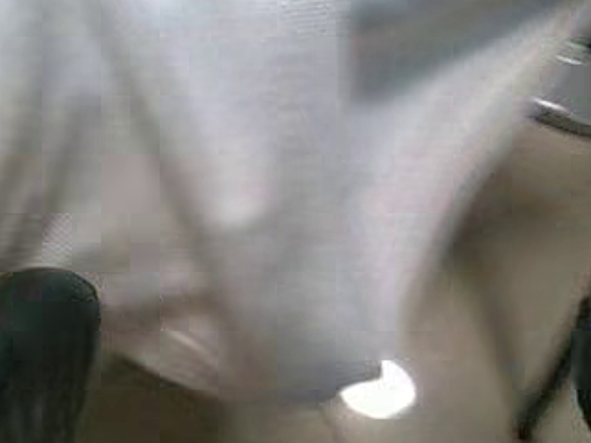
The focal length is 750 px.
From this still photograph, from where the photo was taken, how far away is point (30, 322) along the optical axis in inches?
3.14

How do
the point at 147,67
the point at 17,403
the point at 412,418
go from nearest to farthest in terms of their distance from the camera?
the point at 17,403 → the point at 147,67 → the point at 412,418

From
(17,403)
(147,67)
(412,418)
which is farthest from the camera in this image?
(412,418)

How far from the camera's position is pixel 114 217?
10.4 centimetres

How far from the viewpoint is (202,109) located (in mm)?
97

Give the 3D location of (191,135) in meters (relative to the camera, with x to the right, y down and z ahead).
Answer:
(-0.014, -0.011, 0.098)

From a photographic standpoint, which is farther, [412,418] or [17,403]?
[412,418]

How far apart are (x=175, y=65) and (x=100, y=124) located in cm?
1.2

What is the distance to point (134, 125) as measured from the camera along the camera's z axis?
0.317ft

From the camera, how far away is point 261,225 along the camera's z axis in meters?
0.107

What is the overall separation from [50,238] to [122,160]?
1.5 cm

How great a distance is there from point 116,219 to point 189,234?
1.1cm

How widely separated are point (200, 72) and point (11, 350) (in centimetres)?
4.2

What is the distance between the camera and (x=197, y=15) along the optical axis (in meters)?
0.095

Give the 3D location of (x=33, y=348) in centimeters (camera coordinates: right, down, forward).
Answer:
(-2.8, 1.3, 7.8)

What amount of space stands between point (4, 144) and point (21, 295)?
0.067 feet

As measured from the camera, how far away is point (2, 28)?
8.7cm

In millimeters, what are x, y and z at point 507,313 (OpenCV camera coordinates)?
(240, 105, 849)

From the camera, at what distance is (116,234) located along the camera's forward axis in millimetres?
106

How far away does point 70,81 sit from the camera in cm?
9.2

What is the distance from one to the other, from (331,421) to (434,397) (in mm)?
114

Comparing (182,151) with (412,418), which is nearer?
(182,151)

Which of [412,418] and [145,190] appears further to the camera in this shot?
[412,418]
